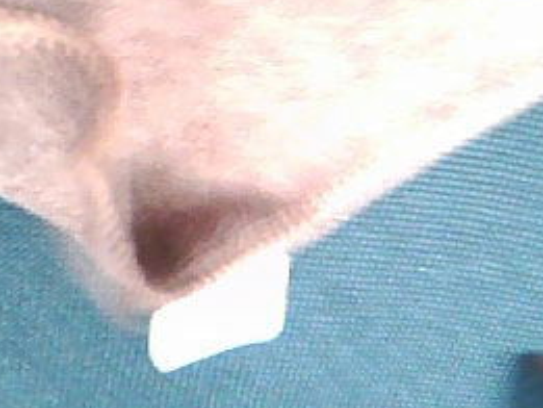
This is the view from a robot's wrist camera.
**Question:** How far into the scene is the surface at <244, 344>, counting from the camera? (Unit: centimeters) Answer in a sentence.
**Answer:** The surface at <244, 344> appears at a camera distance of 23 cm.

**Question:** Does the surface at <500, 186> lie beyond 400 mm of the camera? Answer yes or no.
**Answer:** no

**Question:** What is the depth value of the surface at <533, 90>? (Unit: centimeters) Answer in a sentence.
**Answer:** From where the picture was taken, the surface at <533, 90> is about 21 cm away.

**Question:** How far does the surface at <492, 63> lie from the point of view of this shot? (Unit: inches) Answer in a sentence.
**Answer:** Seen from the camera, the surface at <492, 63> lies at a depth of 8 in.

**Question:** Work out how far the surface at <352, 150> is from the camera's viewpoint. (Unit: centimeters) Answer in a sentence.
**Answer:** The distance between the lens and the surface at <352, 150> is 21 cm.

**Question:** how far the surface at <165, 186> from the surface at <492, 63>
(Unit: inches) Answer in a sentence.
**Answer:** The vector from the surface at <165, 186> to the surface at <492, 63> has a length of 3 in.

